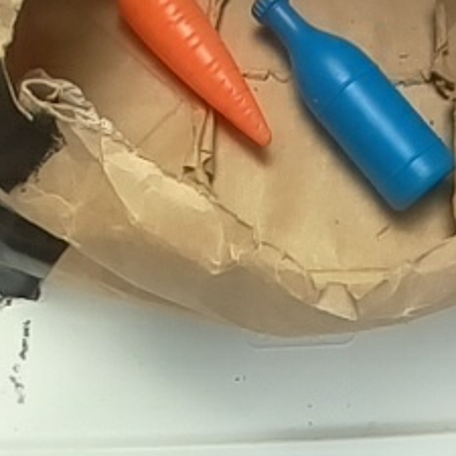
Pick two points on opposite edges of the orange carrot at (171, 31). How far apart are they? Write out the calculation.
Physical span ≈ 2.8 cm
Endpoints: (147, 47), (203, 10)
Apparent span = √((203 - 147)² + (47 - 10)²) = 67 px
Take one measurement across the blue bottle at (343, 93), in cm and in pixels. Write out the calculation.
Physical span ≈ 3.2 cm
Endpoints: (316, 117), (376, 67)
Apparent span = √((376 - 316)² + (117 - 67)²) = 78 px
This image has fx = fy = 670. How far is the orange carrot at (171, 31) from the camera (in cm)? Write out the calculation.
Depth = focal length × physical span / apparent span = 670 × 2.8 / 67 = 28.0 cm
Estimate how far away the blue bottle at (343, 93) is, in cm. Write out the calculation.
Depth = focal length × physical span / apparent span = 670 × 3.2 / 78 = 27.5 cm
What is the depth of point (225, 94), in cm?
27.6
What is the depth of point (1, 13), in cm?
19.9
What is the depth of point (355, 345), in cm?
28.6
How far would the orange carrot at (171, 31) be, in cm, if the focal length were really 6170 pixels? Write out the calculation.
Depth = focal length × physical span / apparent span = 6170 × 2.8 / 67 = 257.9 cm
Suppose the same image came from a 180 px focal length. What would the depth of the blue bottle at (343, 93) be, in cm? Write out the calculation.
Depth = focal length × physical span / apparent span = 180 × 3.2 / 78 = 7.4 cm
